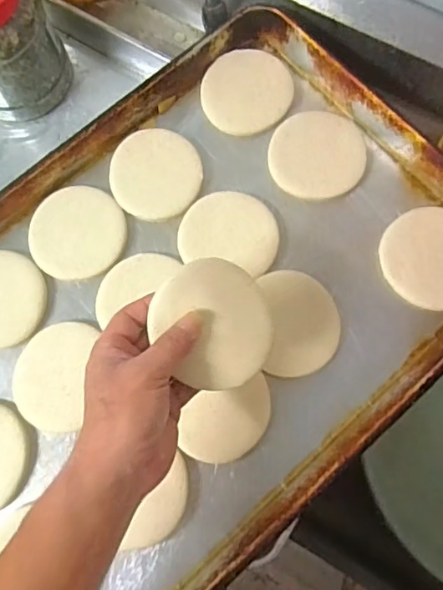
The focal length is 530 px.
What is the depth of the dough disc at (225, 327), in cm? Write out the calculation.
Edges: (211, 257), (211, 391)
Actual size: about 10.4 cm
Size in pixels = 391 - 257 = 134 px
Depth = focal length * actual size / size in pixels = 530 * 10.4 / 134 = 41.1 cm
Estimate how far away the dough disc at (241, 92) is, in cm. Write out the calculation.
Edges: (200, 92), (294, 92)
Actual size: about 10.4 cm
Size in pixels = 294 - 200 = 94 px
Depth = focal length * actual size / size in pixels = 530 * 10.4 / 94 = 58.6 cm
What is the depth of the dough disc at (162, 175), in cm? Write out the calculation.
Edges: (108, 175), (203, 175)
Actual size: about 10.2 cm
Size in pixels = 203 - 108 = 95 px
Depth = focal length * actual size / size in pixels = 530 * 10.2 / 95 = 56.9 cm
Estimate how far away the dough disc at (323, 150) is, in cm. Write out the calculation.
Edges: (267, 155), (367, 155)
Actual size: about 10.7 cm
Size in pixels = 367 - 267 = 100 px
Depth = focal length * actual size / size in pixels = 530 * 10.7 / 100 = 56.7 cm
